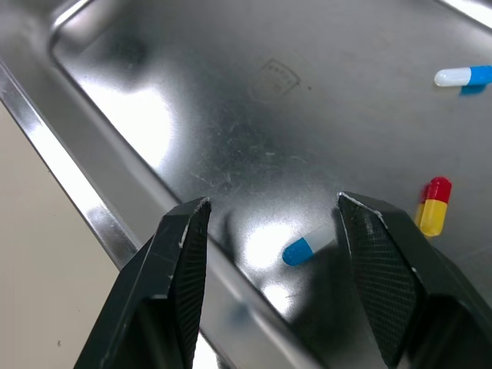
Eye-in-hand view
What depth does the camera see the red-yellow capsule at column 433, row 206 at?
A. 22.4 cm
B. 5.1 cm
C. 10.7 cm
C
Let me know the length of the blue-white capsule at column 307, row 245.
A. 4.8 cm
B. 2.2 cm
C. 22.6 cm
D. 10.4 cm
B
